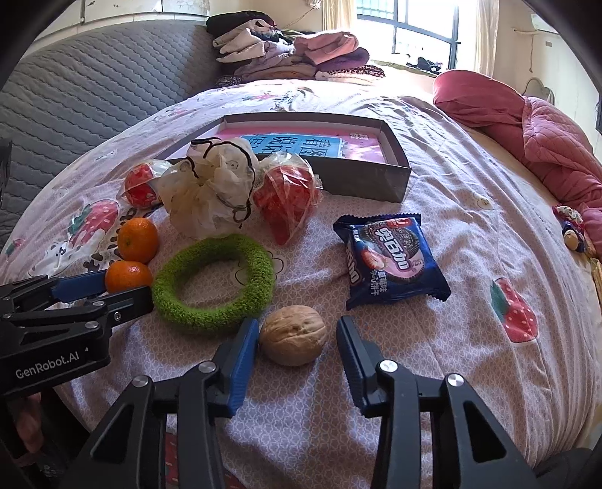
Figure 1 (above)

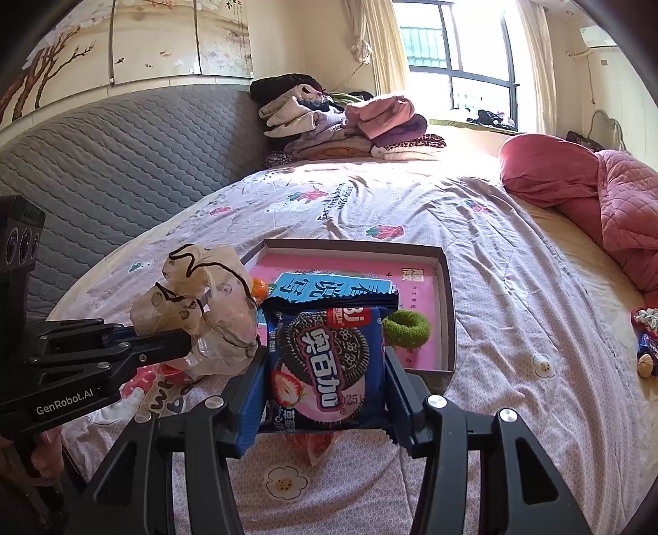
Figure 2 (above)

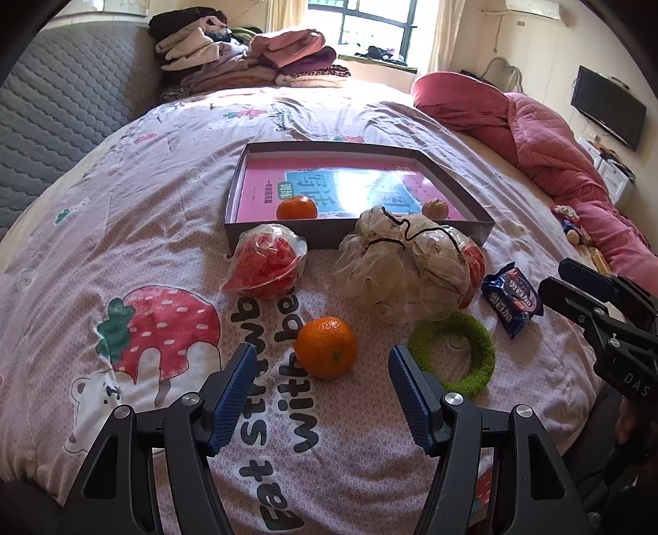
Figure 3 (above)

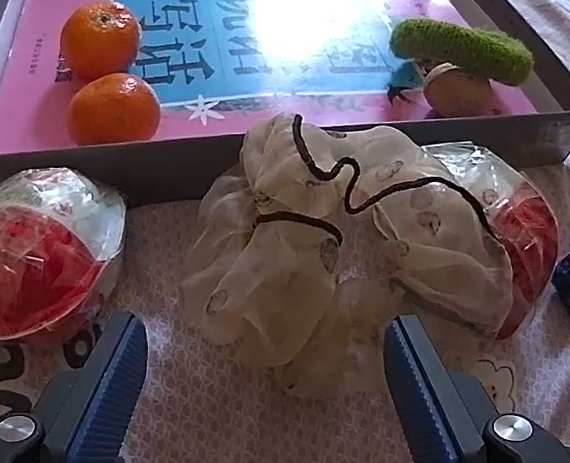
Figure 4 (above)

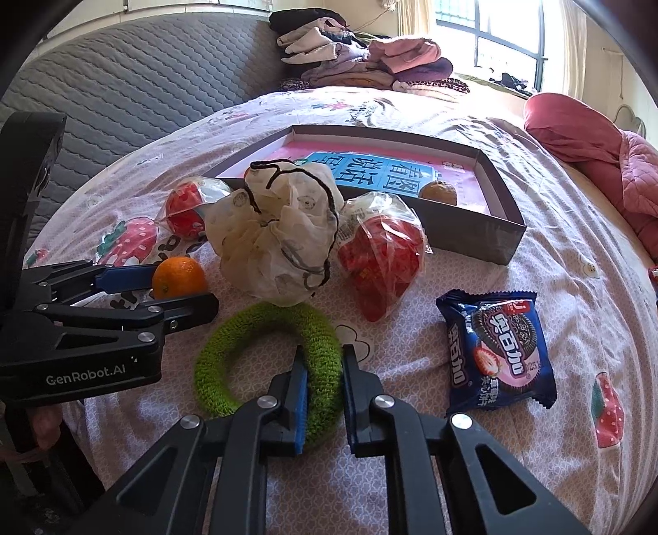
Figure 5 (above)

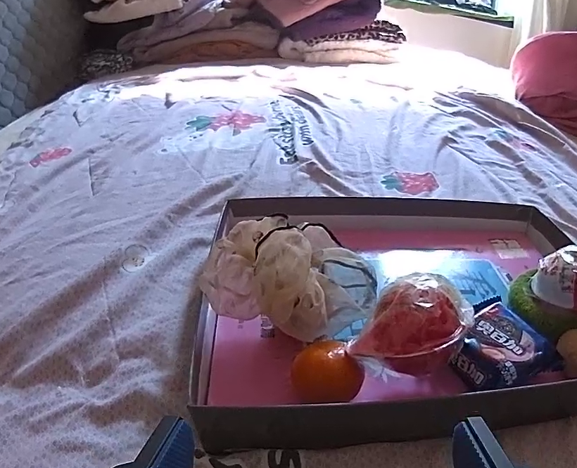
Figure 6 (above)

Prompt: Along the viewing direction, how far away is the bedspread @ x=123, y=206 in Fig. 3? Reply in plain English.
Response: Its depth is about 25.8 centimetres.

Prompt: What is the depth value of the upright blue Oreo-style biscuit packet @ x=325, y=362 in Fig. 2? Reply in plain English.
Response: About 10.1 centimetres.

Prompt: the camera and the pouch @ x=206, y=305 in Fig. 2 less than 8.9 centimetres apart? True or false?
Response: False.

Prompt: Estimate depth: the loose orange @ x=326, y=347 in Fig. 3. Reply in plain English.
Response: Approximately 15.2 centimetres.

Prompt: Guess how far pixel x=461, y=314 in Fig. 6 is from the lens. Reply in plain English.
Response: The camera is 20.5 centimetres from pixel x=461, y=314 in Fig. 6.

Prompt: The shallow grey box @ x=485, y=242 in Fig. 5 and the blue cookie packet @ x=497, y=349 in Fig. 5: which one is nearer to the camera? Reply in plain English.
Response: The blue cookie packet is the nearer one.

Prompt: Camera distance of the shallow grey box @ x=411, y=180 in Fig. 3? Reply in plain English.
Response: About 36.1 centimetres.

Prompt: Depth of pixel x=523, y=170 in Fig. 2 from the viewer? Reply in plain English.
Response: Estimated at 54.7 centimetres.

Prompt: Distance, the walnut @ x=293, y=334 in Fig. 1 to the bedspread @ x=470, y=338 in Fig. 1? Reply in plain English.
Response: I'd say 11.5 centimetres.

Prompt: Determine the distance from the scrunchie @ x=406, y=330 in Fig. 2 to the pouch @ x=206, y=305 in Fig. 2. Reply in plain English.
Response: 15.7 centimetres

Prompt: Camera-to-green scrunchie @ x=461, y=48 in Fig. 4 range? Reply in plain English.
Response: Maybe 22.5 centimetres.

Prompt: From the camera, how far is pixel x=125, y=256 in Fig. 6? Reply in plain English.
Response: About 34.6 centimetres from the camera.

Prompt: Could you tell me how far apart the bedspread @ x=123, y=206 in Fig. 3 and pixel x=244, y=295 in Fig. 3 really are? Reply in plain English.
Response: About 25.5 centimetres, straight-line.

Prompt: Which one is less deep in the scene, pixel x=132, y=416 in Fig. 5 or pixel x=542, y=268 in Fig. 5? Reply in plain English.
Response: Pixel x=132, y=416 in Fig. 5 is nearer.

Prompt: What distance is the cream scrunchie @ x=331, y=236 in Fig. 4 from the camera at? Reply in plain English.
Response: Maybe 13.9 centimetres.

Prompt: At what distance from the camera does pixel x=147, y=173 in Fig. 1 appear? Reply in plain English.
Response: Estimated at 17.9 centimetres.

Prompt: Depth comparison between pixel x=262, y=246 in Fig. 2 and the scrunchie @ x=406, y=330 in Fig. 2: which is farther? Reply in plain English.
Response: Farther: pixel x=262, y=246 in Fig. 2

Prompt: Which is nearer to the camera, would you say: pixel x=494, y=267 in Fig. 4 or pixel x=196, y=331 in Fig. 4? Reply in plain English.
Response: That would be pixel x=494, y=267 in Fig. 4.

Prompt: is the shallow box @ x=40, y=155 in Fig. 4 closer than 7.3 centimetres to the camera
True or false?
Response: False.

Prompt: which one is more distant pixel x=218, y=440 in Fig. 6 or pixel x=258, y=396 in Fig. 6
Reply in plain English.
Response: Pixel x=258, y=396 in Fig. 6 is more distant.

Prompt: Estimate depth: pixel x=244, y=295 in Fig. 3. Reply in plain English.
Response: I'd say 18.8 centimetres.

